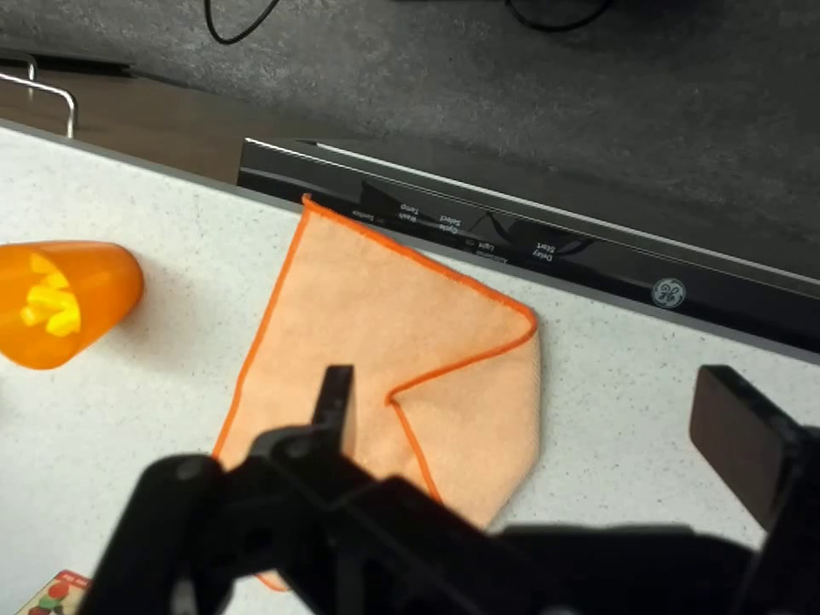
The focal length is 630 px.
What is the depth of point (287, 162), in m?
0.471
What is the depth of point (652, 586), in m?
0.085
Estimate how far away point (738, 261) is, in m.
0.415
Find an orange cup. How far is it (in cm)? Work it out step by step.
Position in the image: (97, 266)
Edges: (57, 241), (57, 366)
Size in pixels = 366 - 241 = 125 px
Actual size: about 7.7 cm
Depth = focal length * actual size / size in pixels = 630 * 7.7 / 125 = 38.8 cm
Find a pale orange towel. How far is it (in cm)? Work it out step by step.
Position in the image: (374, 310)
Edges: (258, 329), (538, 435)
Size in pixels = sqrt((538 - 258)^2 + (435 - 329)^2) = 299 px
Actual size: about 19.8 cm
Depth = focal length * actual size / size in pixels = 630 * 19.8 / 299 = 41.7 cm
